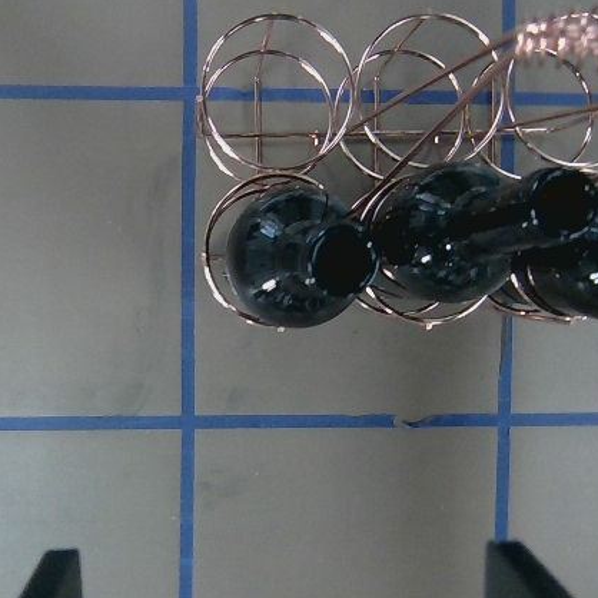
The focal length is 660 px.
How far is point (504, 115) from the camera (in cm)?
49.4
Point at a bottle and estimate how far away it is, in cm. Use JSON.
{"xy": [452, 228], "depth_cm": 30.6}
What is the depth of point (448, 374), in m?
0.50
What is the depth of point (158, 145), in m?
0.48
